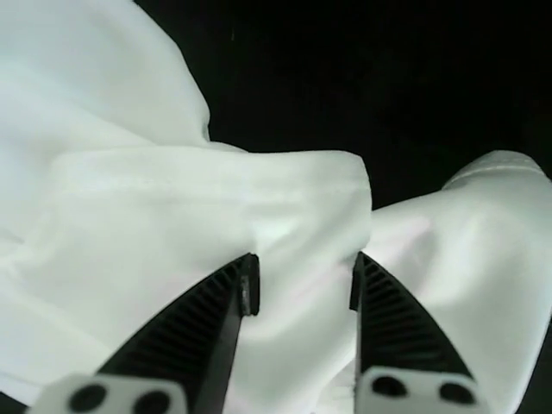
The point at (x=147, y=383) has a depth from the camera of 7.8 cm.
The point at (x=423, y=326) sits 9.8 cm from the camera.
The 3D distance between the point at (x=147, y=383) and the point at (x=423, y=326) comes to 6.5 cm.
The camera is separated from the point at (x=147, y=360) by 8.9 cm.
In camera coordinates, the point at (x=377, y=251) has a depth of 14.8 cm.
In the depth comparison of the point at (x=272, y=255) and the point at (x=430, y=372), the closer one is the point at (x=430, y=372).
